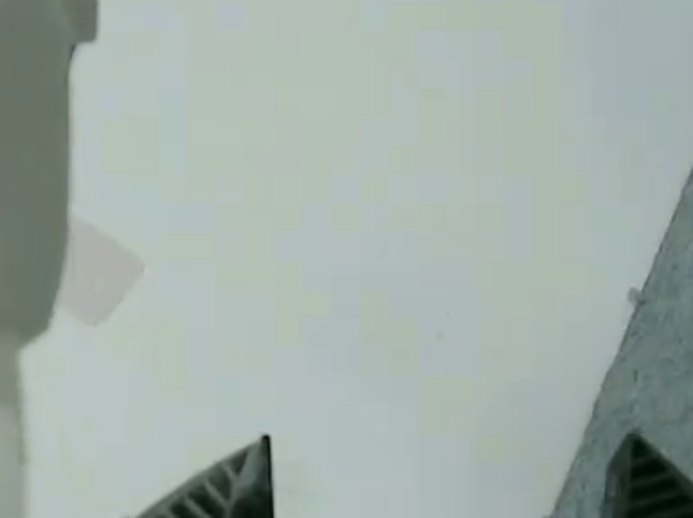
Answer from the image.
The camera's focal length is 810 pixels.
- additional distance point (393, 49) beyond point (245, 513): 20.8 in
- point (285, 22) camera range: 24.7 in
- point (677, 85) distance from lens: 26.5 in
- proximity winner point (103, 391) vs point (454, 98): point (103, 391)
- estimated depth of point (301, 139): 23.9 in
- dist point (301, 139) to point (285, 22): 3.7 in
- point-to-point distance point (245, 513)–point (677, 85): 25.8 in
